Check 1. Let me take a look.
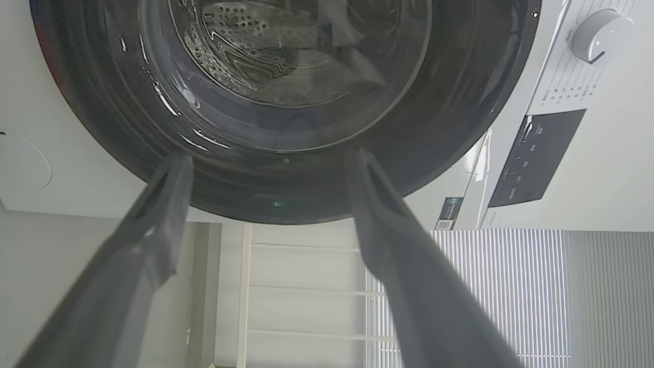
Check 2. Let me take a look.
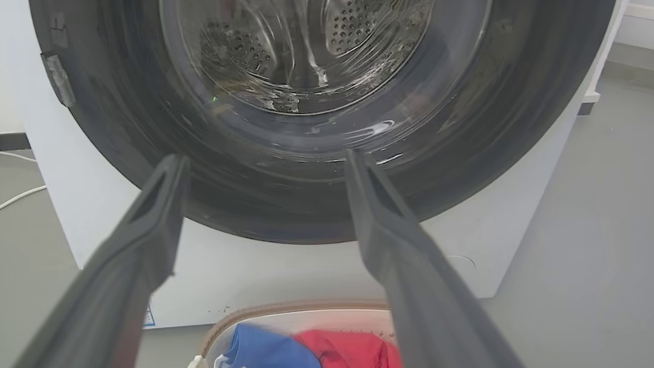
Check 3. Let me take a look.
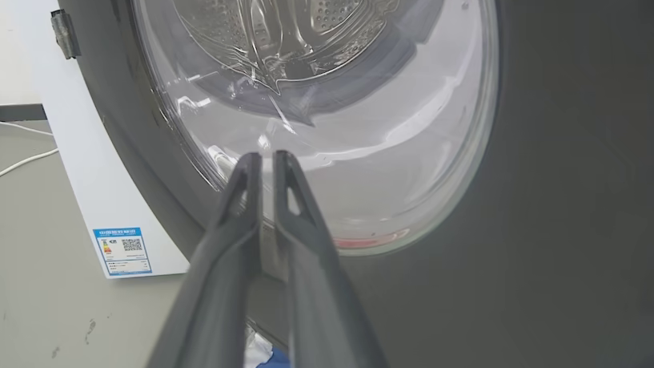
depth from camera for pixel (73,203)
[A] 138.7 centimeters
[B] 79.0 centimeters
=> B
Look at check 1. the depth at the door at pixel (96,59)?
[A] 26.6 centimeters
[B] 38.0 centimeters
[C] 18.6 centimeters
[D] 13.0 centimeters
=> B
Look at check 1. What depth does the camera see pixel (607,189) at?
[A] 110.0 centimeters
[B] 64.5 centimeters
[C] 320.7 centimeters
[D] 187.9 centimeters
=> B
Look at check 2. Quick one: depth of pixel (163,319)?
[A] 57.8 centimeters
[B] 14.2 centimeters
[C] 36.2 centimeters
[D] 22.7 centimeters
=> A
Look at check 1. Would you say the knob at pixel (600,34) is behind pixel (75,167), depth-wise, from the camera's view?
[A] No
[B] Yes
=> A
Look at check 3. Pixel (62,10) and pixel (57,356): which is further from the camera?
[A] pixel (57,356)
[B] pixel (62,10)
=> A
